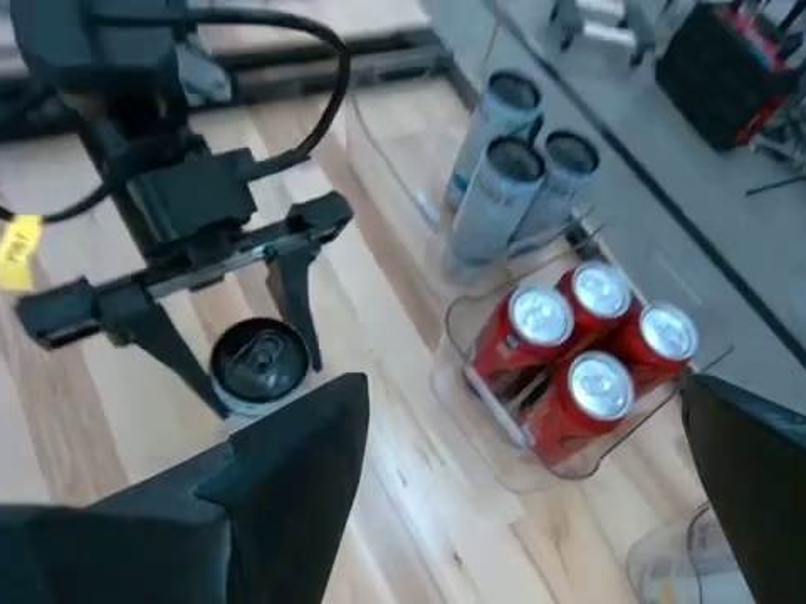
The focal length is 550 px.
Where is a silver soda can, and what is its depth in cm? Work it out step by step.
Position in the image: (509, 173)
Endpoints: (465, 196), (518, 223)
Size in pixels = √((518 - 465)² + (223 - 196)²) = 59 px
Physical size ≈ 5.3 cm
Depth = focal length × physical size / size in pixels = 550 × 5.3 / 59 = 49.4 cm
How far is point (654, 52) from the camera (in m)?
2.66
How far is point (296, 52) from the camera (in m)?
0.65
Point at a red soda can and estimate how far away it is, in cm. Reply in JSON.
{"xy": [524, 334], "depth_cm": 41.4}
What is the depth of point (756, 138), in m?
2.50
